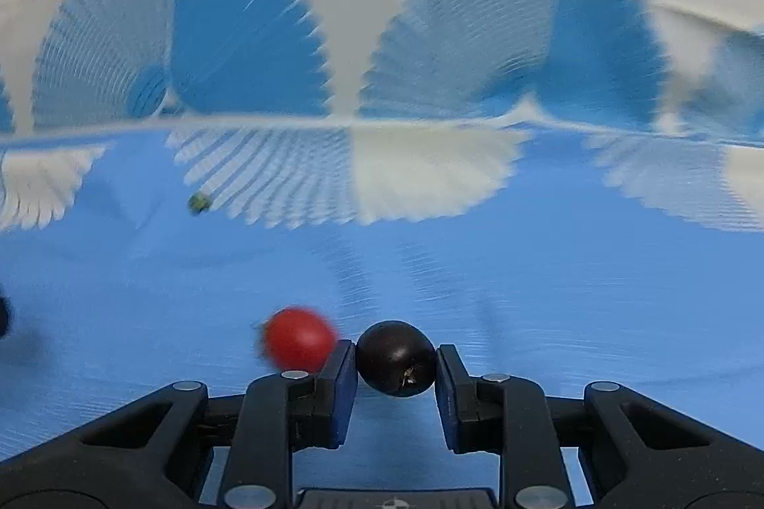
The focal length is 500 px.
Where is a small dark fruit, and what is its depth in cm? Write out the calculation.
Location: (396, 359)
Endpoints: (396, 320), (396, 396)
Span in pixels = 396 − 320 = 76 px
Actual span ≈ 2.2 cm
Distance from the camera = focal length × actual span / span in pixels = 500 × 2.2 / 76 = 14.5 cm
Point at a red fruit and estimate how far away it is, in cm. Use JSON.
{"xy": [301, 338], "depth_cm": 20.7}
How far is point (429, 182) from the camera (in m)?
0.327
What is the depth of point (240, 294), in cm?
25.1
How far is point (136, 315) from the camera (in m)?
0.237
